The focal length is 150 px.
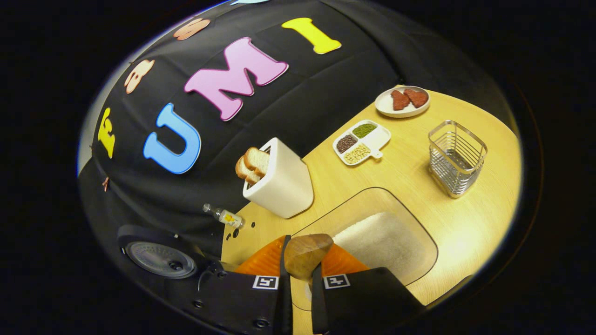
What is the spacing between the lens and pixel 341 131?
0.532 m

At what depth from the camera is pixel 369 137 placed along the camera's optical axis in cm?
38.7

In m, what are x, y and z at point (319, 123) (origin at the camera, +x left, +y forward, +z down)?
(-0.085, 0.612, -0.233)

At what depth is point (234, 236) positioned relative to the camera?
0.573 metres

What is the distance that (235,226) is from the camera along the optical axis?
557 millimetres

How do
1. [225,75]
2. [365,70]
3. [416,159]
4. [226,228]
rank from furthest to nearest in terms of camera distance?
[226,228] > [365,70] > [225,75] > [416,159]

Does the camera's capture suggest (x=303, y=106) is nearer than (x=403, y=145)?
No

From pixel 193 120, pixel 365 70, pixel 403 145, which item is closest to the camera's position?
pixel 403 145

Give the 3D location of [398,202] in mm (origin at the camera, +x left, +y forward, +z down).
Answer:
(-194, 241, 69)

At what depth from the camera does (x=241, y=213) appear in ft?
2.167

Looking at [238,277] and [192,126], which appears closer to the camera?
[238,277]

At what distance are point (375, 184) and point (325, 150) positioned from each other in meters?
0.253

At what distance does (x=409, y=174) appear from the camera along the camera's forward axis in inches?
10.03

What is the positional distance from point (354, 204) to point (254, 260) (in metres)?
0.274

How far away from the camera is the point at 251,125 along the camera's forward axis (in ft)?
1.793

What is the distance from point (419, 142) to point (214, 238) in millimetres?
1096

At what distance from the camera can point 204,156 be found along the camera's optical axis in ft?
1.810

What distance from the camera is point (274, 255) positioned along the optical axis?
0.099 m

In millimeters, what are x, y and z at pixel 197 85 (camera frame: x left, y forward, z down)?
(403, 390, -385)

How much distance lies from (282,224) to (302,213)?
0.082m

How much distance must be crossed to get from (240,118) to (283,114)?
0.557 feet

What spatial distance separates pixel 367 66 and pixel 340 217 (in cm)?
78.6

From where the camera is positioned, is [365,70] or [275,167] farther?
[365,70]
